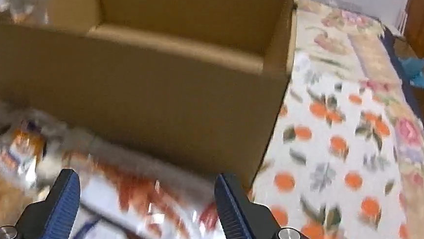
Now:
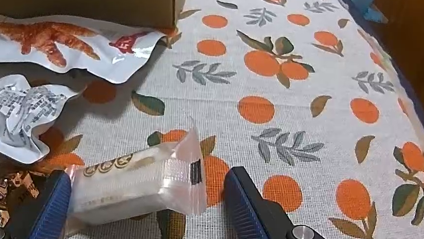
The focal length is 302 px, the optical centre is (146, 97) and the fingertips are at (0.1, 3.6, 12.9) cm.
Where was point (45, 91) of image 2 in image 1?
out of view
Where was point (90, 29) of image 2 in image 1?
[181, 195]
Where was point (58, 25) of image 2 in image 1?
[155, 185]
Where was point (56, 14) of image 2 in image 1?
[148, 156]
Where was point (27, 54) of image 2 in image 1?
[126, 212]
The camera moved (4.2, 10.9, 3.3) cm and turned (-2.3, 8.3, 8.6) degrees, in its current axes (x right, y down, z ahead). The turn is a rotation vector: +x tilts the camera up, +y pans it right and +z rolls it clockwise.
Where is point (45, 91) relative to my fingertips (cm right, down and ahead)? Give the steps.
Match in image 1: out of view, so can't triangulate
Depth by eye ≈ 15.0 cm
Right of the camera ≈ -5.3 cm
Down from the camera ≈ -0.3 cm
Offset = (right, down, depth) - fingertips = (-5.3, -0.3, 15.0) - (0.1, 3.6, 12.9) = (-5.4, -3.9, 2.1) cm
If I closed now, would that point be between the fingertips? no
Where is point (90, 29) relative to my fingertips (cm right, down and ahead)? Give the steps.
Match in image 1: (181, 195)
Lens distortion: small
With the camera's turn undone = (181, 195) rotated by (2.3, -8.3, -8.6) degrees = (150, 178)
Disparity in y = 178 - 29 = 149 px
Pixels from centre = 178 - 97 = 81 px
Depth = (focal length × move down - pixels from centre × move ahead) / disparity = (302 × 10.9 - 81 × 3.3) / 149 = (3291.8 - 267.3) / 149 = 3024.5 / 149 = 20.3 cm
Right of the camera ≈ -3.9 cm
Down from the camera ≈ -4.7 cm
Offset = (right, down, depth) - fingertips = (-3.9, -4.7, 20.3) - (0.1, 3.6, 12.9) = (-4.0, -8.3, 7.4) cm
If I closed now, would that point be between the fingertips? no
